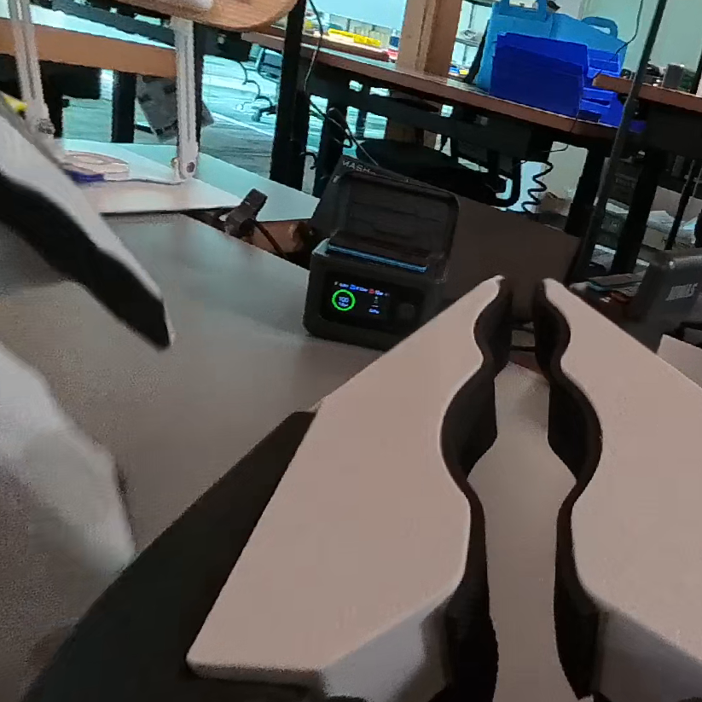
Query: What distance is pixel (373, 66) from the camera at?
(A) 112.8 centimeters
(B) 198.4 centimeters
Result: B
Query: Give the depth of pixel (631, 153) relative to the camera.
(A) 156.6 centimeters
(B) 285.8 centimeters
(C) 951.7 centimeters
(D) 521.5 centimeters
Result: A
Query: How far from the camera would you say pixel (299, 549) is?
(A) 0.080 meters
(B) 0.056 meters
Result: A
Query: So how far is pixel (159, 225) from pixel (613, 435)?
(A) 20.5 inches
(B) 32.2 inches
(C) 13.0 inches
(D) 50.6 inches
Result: A
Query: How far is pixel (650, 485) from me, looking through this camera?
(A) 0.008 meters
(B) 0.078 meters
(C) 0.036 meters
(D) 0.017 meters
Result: B
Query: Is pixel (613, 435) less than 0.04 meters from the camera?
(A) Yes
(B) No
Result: B
